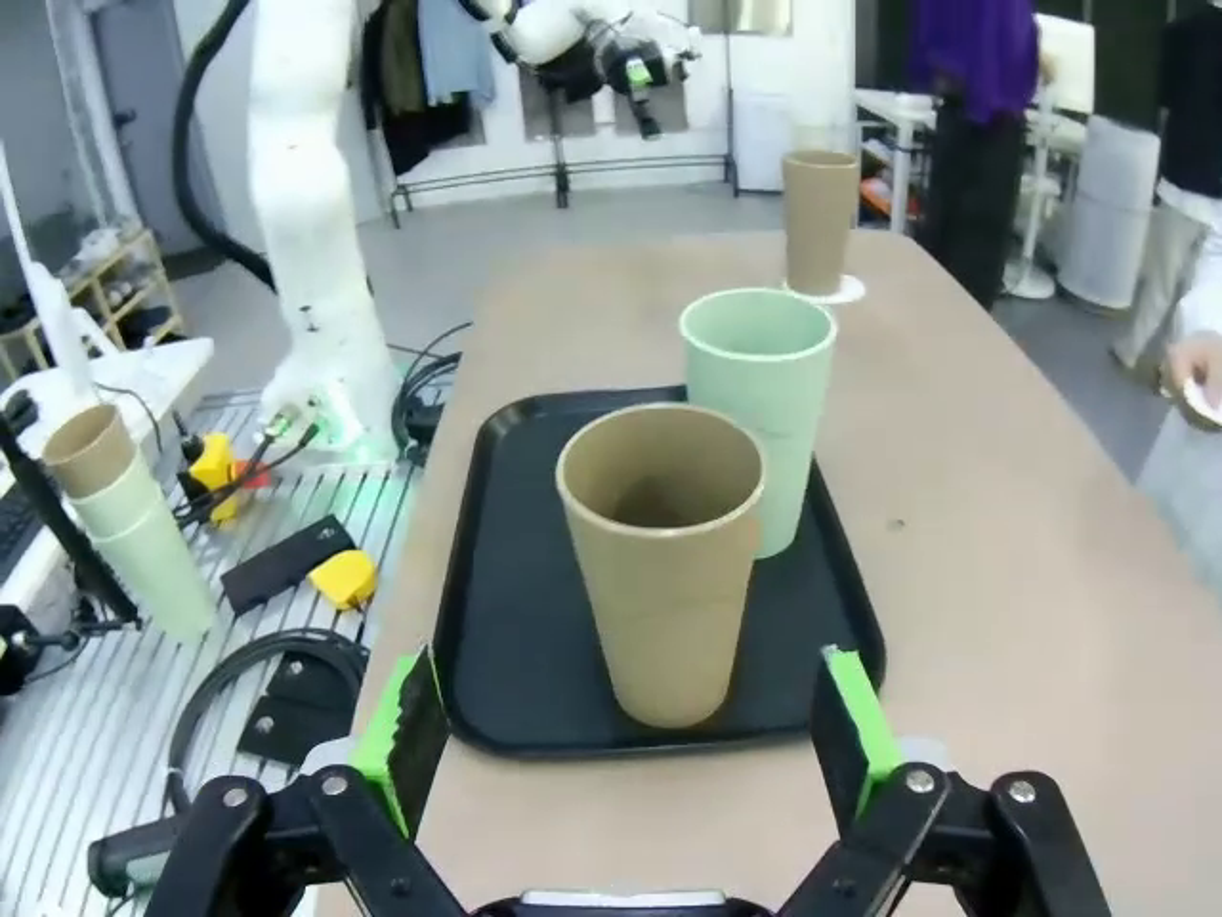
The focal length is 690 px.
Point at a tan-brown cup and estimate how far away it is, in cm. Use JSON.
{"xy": [661, 553], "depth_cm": 25.2}
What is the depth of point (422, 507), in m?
0.51
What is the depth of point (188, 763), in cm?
49.5
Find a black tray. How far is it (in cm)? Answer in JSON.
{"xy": [501, 574], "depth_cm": 45.2}
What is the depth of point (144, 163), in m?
3.50
